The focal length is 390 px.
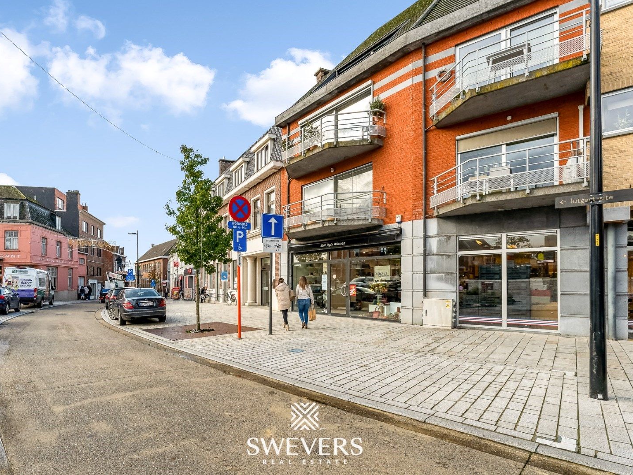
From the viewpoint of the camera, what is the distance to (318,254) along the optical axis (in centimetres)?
1660

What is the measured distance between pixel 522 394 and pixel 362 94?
1254 cm

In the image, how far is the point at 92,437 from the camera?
390cm

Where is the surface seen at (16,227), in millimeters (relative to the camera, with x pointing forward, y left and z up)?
(34283, 27001, 939)

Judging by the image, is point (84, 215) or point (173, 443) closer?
point (173, 443)

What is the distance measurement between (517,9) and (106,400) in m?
13.5

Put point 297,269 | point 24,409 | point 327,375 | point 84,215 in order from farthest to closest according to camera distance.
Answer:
1. point 84,215
2. point 297,269
3. point 327,375
4. point 24,409

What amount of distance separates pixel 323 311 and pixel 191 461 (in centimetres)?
1288

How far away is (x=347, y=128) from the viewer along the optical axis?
14.3 m

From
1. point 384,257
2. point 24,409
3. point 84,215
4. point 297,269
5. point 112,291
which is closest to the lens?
point 24,409

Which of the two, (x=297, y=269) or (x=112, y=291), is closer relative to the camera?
(x=297, y=269)

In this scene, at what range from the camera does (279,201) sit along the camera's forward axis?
64.7 feet

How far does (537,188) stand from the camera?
9.61 metres

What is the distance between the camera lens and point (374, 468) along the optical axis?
3341 mm

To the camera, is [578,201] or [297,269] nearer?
[578,201]

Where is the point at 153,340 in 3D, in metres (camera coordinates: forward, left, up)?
(10.36, 4.40, -2.78)

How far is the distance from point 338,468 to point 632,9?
480 inches

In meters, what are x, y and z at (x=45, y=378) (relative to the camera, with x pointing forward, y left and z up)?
(6.30, 4.48, -2.32)

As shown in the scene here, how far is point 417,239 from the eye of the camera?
497 inches

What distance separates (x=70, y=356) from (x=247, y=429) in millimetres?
6114

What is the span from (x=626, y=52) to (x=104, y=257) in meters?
67.0

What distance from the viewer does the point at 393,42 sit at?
44.1ft

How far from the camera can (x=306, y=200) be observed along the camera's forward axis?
16.9 metres
